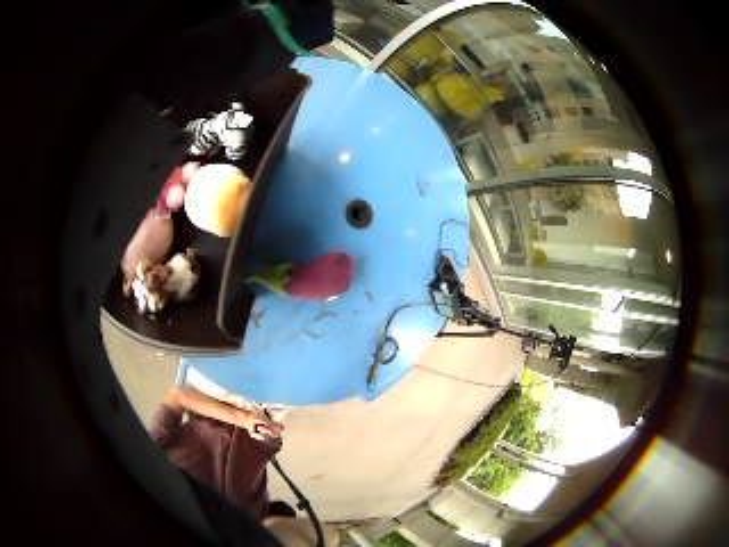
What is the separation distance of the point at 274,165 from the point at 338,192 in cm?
16.5

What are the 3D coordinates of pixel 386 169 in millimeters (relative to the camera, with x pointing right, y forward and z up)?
(45, 442, 262)

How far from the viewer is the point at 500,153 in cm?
100.6

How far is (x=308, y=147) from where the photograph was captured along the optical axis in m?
0.33

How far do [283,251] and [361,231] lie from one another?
18.6 cm

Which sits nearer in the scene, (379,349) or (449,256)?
(379,349)

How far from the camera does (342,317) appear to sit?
1.336 feet

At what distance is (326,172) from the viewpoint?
0.36 metres

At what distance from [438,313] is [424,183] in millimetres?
462

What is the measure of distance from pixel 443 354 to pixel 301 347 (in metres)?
2.00

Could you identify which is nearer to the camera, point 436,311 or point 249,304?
point 249,304

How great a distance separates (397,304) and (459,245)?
0.37 m

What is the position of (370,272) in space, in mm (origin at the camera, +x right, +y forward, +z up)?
(0, 438, -22)

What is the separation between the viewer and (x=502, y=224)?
1418 millimetres

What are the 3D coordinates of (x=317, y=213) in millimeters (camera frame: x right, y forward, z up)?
(-115, 361, 111)

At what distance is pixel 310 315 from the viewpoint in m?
0.37

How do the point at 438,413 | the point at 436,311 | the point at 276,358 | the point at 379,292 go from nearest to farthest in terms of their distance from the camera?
the point at 276,358, the point at 379,292, the point at 436,311, the point at 438,413

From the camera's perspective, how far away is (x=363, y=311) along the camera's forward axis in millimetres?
436

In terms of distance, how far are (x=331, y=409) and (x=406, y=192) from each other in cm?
181.8

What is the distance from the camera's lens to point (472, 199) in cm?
147.1

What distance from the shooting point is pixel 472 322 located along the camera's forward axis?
511 mm

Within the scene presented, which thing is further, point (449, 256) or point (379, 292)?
point (449, 256)

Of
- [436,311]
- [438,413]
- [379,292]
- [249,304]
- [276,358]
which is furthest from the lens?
[438,413]
